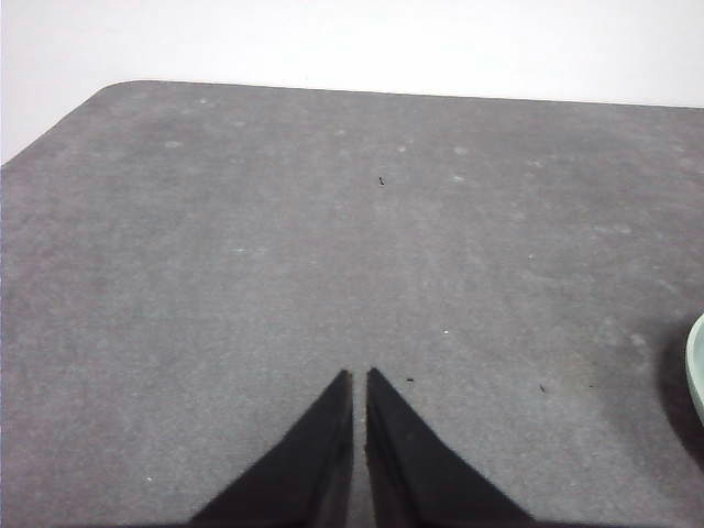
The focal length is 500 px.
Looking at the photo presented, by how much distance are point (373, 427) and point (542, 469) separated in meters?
0.172

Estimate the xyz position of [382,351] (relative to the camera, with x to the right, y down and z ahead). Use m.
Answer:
(0.013, 0.050, 0.289)

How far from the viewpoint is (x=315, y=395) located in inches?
10.23

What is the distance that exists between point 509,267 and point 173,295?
9.21 inches

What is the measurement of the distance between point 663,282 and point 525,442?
0.648ft

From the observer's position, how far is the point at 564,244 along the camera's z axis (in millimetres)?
397

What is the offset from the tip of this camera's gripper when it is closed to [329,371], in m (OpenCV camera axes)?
(-0.018, 0.029, 0.151)

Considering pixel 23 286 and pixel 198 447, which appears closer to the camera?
pixel 198 447

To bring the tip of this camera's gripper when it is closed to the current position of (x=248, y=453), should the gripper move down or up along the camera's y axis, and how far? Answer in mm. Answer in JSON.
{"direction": "down", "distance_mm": 57}

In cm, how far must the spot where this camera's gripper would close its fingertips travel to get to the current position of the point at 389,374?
15.6

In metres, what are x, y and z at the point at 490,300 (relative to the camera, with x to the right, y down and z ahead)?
(0.086, 0.024, 0.333)

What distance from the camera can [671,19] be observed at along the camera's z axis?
2.155ft

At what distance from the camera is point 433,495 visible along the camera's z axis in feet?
0.234

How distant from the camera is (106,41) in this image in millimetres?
637

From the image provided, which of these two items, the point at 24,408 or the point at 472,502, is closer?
the point at 472,502

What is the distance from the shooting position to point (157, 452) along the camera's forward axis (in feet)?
0.749

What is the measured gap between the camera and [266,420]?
0.246m

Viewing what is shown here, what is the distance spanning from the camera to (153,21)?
62.7 centimetres

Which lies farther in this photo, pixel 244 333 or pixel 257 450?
pixel 244 333

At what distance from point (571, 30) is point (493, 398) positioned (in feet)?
1.917

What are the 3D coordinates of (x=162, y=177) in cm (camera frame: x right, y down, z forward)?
(-17.6, -7.8, 44.6)

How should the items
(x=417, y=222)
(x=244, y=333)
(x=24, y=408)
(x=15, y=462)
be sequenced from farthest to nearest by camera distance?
(x=417, y=222) → (x=244, y=333) → (x=24, y=408) → (x=15, y=462)

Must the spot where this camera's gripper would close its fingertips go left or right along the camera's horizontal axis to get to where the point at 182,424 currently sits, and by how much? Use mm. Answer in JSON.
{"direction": "left", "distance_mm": 87}

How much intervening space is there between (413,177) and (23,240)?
323mm

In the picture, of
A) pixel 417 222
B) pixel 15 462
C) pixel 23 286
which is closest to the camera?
pixel 15 462

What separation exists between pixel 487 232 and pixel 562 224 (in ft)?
0.231

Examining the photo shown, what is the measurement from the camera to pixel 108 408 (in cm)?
24.6
